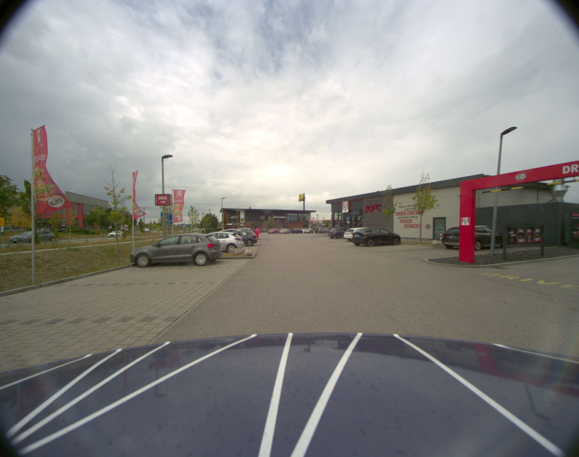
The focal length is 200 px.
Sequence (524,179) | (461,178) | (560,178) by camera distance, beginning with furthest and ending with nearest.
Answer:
(461,178), (524,179), (560,178)

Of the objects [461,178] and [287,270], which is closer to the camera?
[287,270]

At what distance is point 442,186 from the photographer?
19.7 m

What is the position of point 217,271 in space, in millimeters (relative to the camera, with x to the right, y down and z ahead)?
(-2961, 1769, 8458)

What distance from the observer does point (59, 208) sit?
1023 centimetres

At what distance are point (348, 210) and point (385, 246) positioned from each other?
17.4m

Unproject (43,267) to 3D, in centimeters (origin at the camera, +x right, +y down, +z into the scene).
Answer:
(-1431, 229, 1204)

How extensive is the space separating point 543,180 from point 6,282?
71.9ft

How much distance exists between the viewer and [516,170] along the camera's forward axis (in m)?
6.50

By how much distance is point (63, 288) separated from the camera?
6.33 meters

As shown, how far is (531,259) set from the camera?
9274 millimetres

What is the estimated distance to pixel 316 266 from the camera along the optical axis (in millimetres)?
8917

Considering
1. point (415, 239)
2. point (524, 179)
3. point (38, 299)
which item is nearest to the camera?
point (38, 299)

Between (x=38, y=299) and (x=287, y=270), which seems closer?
(x=38, y=299)

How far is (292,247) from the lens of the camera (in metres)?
17.8

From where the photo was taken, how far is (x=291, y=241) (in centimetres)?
2513

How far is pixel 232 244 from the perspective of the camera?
45.0 ft

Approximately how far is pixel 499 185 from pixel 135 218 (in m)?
22.4

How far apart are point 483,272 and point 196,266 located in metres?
10.9

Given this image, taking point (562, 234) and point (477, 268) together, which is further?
point (562, 234)

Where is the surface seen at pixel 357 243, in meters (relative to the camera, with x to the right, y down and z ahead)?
(5.61, 1.21, 16.74)

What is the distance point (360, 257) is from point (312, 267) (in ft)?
13.0

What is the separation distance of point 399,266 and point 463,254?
7.78ft
